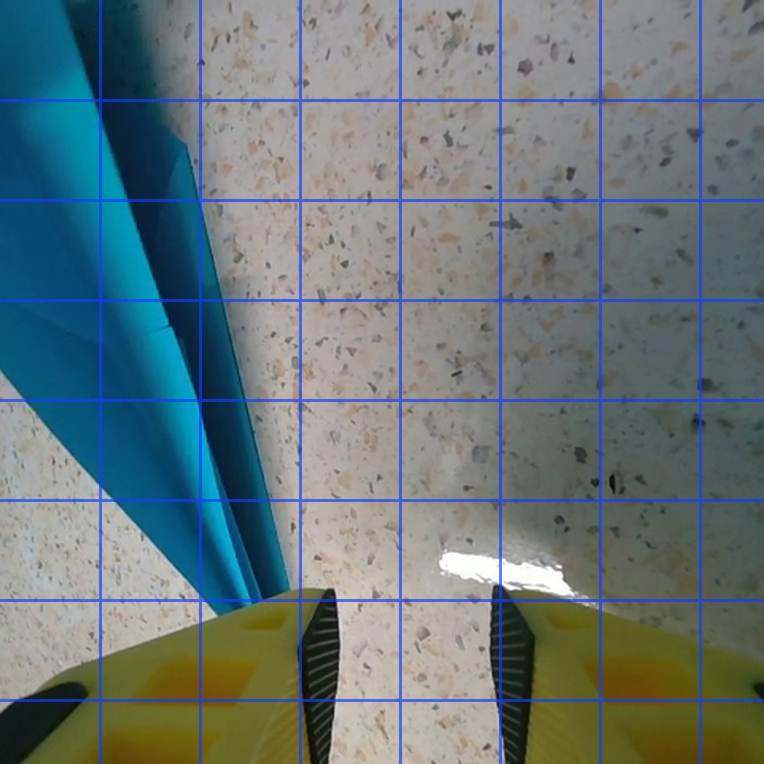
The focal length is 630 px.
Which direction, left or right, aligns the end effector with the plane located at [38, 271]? left
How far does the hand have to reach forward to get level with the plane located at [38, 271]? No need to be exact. roughly 8 cm
